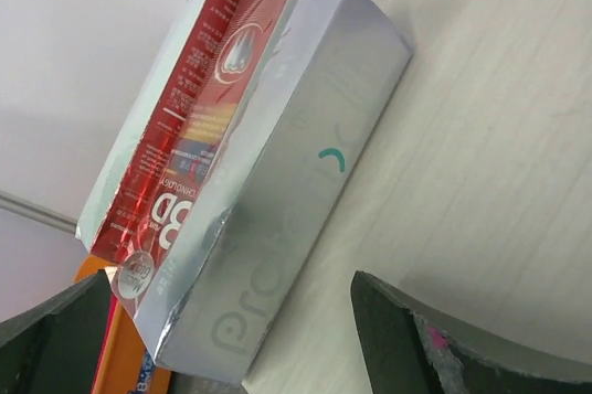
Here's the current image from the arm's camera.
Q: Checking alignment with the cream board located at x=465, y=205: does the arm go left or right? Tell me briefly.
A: Right, as far as I can tell.
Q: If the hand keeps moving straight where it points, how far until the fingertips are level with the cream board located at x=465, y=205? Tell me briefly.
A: 1.7 cm from the fingertips.
